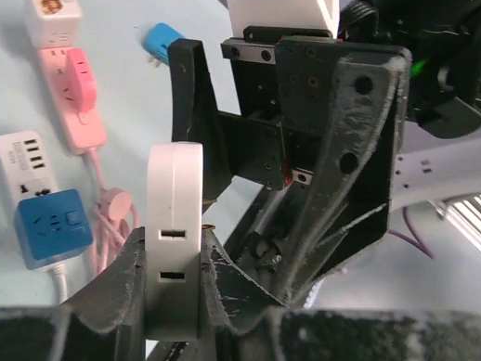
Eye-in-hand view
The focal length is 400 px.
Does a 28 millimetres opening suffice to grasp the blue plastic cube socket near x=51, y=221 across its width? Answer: No.
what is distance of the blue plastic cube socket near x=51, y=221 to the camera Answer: 378 millimetres.
